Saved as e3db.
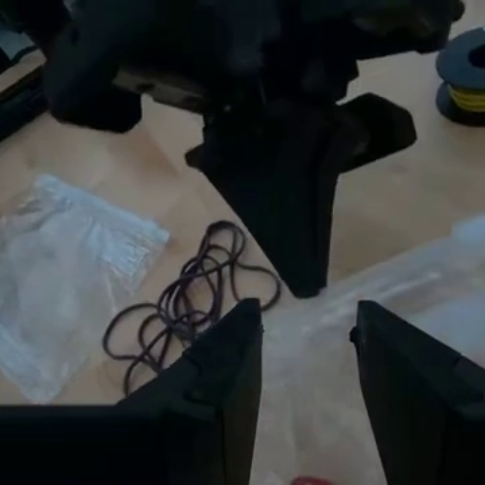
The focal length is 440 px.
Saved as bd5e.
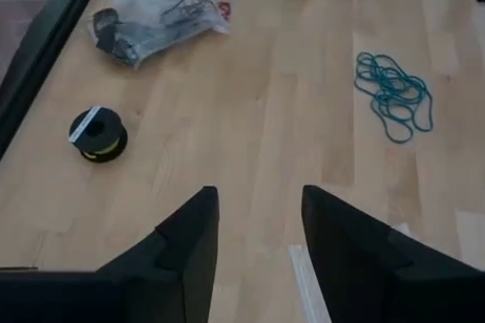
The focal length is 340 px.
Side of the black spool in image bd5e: left.
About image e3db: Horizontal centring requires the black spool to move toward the left.
